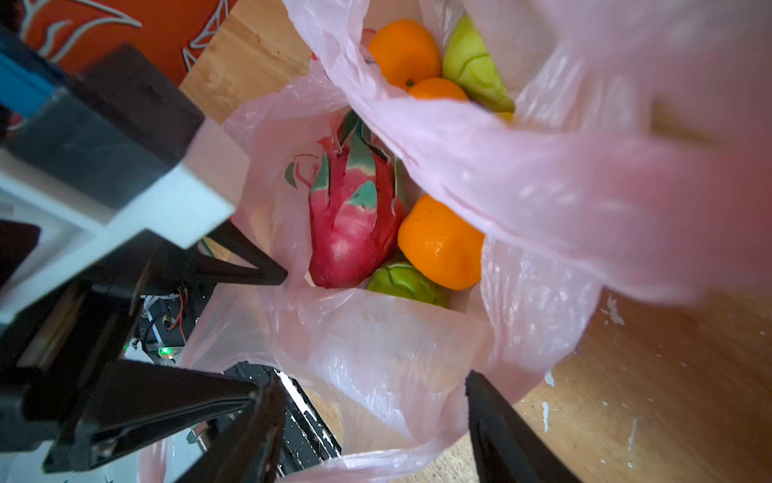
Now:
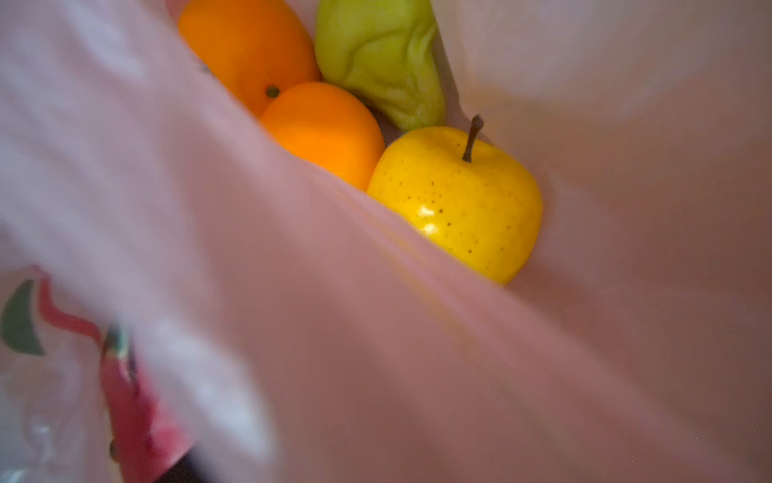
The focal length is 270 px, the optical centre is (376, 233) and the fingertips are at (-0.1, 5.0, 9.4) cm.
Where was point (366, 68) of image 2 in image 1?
[472, 72]
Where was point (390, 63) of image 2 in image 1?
[487, 71]
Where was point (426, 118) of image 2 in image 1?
[504, 107]
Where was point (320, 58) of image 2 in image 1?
[444, 64]
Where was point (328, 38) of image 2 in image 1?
[452, 54]
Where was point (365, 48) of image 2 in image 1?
[473, 61]
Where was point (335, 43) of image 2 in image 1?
[457, 57]
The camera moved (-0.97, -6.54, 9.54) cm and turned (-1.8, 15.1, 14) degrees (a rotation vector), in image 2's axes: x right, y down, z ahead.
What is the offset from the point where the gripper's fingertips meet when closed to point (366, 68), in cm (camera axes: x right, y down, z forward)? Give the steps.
Match in image 1: (472, 72)
Lens distortion: small, but non-square pixels can throw off triangulation
Estimated depth ≈ 13.2 cm
Right of the camera ≈ -0.5 cm
Down from the camera ≈ -7.6 cm
From the fingertips = (right, down, depth) - fingertips = (-0.5, -7.6, 13.2) - (-0.1, 5.0, 9.4) = (-0.4, -12.6, 3.8) cm
Would closing now pinch that exact spot? no
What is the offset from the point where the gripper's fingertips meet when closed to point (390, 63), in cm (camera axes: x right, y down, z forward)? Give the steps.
Match in image 1: (487, 71)
Lens distortion: small, but non-square pixels can throw off triangulation
Estimated depth ≈ 12.7 cm
Right of the camera ≈ 0.7 cm
Down from the camera ≈ -7.5 cm
From the fingertips = (right, down, depth) - fingertips = (0.7, -7.5, 12.7) - (-0.1, 5.0, 9.4) = (0.8, -12.5, 3.3) cm
Would closing now pinch that exact spot? no
